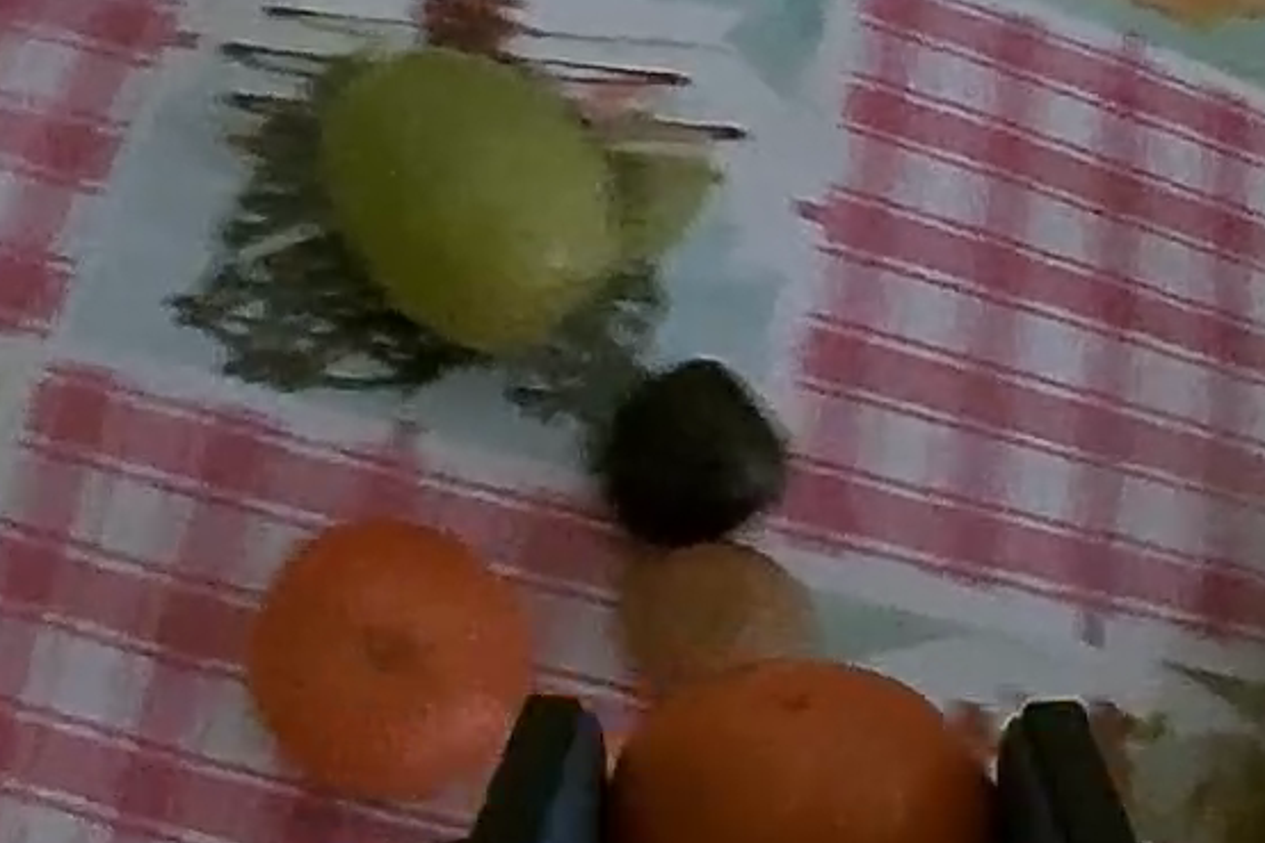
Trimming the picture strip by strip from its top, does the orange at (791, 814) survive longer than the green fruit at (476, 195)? yes
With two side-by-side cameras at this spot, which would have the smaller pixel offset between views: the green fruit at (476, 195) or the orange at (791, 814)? the green fruit
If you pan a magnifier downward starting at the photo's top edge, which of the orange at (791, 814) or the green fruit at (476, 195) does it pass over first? the green fruit
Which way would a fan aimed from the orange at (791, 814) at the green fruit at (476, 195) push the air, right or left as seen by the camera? left
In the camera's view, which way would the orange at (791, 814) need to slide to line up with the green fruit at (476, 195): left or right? left
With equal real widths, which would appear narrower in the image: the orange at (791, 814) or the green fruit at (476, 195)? the green fruit
